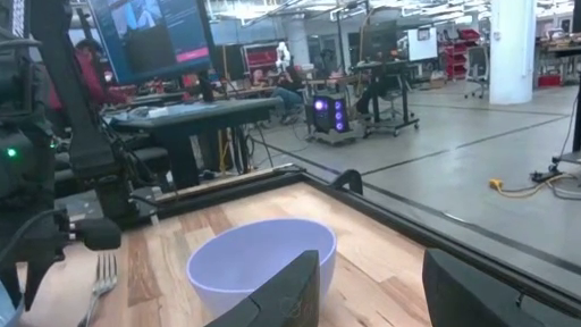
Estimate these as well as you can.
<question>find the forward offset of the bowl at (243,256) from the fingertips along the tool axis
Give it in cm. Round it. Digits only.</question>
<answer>28</answer>
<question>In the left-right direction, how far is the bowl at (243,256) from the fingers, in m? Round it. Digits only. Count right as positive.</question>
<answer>-0.12</answer>
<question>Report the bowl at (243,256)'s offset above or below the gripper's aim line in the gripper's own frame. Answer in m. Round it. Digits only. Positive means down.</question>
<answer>0.15</answer>
